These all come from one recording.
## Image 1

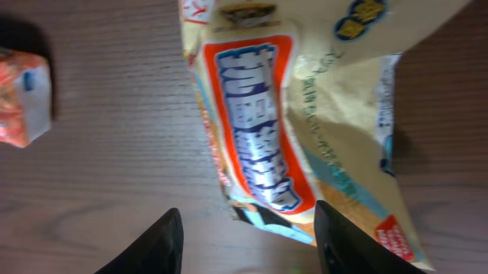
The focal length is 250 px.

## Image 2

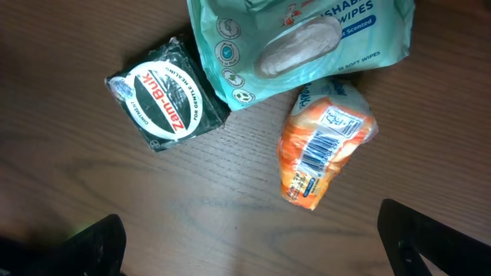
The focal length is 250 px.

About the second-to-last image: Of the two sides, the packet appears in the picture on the left.
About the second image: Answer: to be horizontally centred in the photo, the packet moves left.
